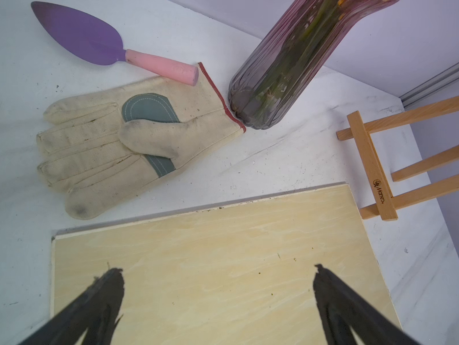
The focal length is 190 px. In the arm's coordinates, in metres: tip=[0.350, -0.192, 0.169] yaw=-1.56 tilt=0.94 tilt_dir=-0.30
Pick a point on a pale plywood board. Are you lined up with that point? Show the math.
Pale plywood board: at (219, 239)
Where the gripper would land if lowered vertically: (173, 269)
Gap right in the picture ≈ 0.055 m
Gap up in the picture ≈ 0.031 m
Picture right, in the arm's axes = (cos(yaw), sin(yaw)) = (cos(-1.56), sin(-1.56)) = (0.011, -1.000)
Picture up, in the arm's axes = (-sin(yaw), cos(yaw)) = (1.000, 0.011)
Move = gap right × picture right + gap up × picture up = 0.055 × (0.011, -1.000) + 0.031 × (1.000, 0.011) = (0.032, -0.055) m
New position = tip + move = (0.350, -0.192) + (0.032, -0.055) = (0.382, -0.247) m
Length of the move = √(0.032² + (-0.055)²) = 0.064 m
Lined up (within 0.02 m)? 0.064 ≥ 0.02, so no
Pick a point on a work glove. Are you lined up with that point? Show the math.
Work glove: at (130, 140)
Where the gripper would land if lowered vertically: (173, 269)
Gap right in the picture ≈ -0.068 m
Gap up in the picture ≈ 0.132 m
Picture right, in the arm's axes = (cos(yaw), sin(yaw)) = (cos(-1.56), sin(-1.56)) = (0.011, -1.000)
Picture up, in the arm's axes = (-sin(yaw), cos(yaw)) = (1.000, 0.011)
Move = gap right × picture right + gap up × picture up = -0.068 × (0.011, -1.000) + 0.132 × (1.000, 0.011) = (0.131, 0.069) m
New position = tip + move = (0.350, -0.192) + (0.131, 0.069) = (0.481, -0.123) m
Length of the move = √(0.131² + 0.069²) = 0.148 m
Lined up (within 0.02 m)? 0.148 ≥ 0.02, so no
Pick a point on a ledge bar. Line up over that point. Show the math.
Ledge bar: at (373, 167)
Where the gripper would land if lowered vertically: (173, 269)
Gap right in the picture ≈ 0.327 m
Gap up in the picture ≈ 0.147 m
Picture right, in the arm's axes = (cos(yaw), sin(yaw)) = (cos(-1.56), sin(-1.56)) = (0.011, -1.000)
Picture up, in the arm's axes = (-sin(yaw), cos(yaw)) = (1.000, 0.011)
Move = gap right × picture right + gap up × picture up = 0.327 × (0.011, -1.000) + 0.147 × (1.000, 0.011) = (0.151, -0.325) m
New position = tip + move = (0.350, -0.192) + (0.151, -0.325) = (0.501, -0.517) m
Length of the move = √(0.151² + (-0.325)²) = 0.358 m
Already lined up (within 0.02 m)? 0.358 ≥ 0.02, so no
